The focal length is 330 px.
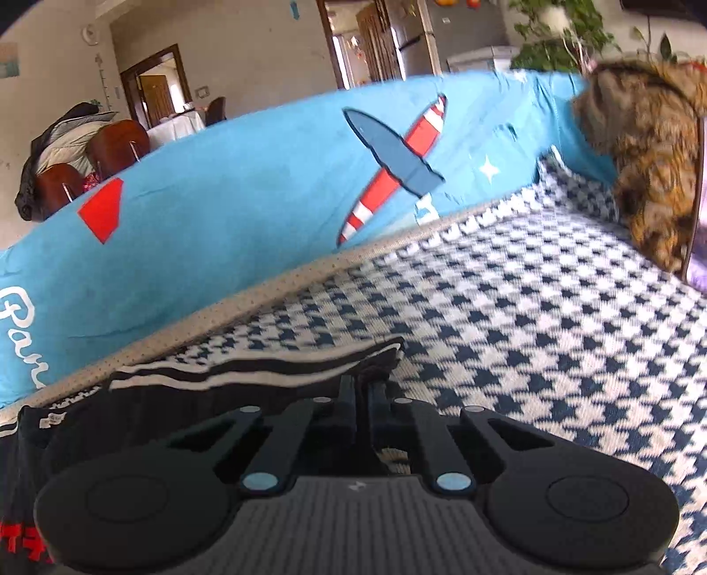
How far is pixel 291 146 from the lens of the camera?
284 mm

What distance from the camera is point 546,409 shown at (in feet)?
0.476

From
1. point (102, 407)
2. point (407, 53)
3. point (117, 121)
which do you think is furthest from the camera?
point (407, 53)

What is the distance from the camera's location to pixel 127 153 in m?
1.124

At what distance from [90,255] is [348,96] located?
0.307 m

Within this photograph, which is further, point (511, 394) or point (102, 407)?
point (102, 407)

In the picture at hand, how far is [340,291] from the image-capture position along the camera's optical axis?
0.903 feet

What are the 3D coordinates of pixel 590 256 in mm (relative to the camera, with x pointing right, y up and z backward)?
(205, 44, -233)

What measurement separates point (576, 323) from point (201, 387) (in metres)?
0.260

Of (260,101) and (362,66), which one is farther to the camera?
(362,66)

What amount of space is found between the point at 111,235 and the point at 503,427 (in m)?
0.341

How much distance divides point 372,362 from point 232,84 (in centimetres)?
401.6

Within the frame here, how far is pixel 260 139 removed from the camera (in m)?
0.275

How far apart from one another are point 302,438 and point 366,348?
140 millimetres

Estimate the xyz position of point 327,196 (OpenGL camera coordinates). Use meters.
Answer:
(-0.027, 0.106, -0.303)

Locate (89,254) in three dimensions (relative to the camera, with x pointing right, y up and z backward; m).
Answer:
(-0.265, 0.052, -0.245)

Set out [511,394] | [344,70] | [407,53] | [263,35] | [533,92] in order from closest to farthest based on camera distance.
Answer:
1. [511,394]
2. [533,92]
3. [407,53]
4. [263,35]
5. [344,70]

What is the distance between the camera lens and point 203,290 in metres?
0.288

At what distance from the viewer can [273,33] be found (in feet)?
8.796

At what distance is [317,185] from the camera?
0.979 ft

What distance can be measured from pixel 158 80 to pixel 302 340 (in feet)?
14.424

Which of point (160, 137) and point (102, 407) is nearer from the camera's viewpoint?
point (102, 407)

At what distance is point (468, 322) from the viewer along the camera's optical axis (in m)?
0.209
